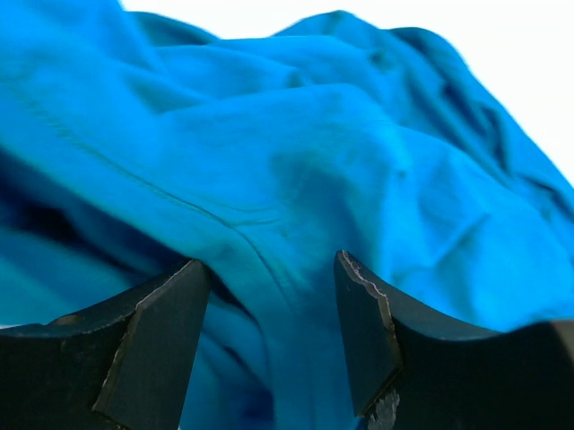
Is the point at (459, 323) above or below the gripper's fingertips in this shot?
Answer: The point at (459, 323) appears below the gripper's fingertips in the shot.
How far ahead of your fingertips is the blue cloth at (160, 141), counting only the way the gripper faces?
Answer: Approximately 38 millimetres.
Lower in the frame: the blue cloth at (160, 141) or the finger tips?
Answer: The finger tips are lower in the frame.
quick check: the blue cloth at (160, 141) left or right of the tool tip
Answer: That's left.
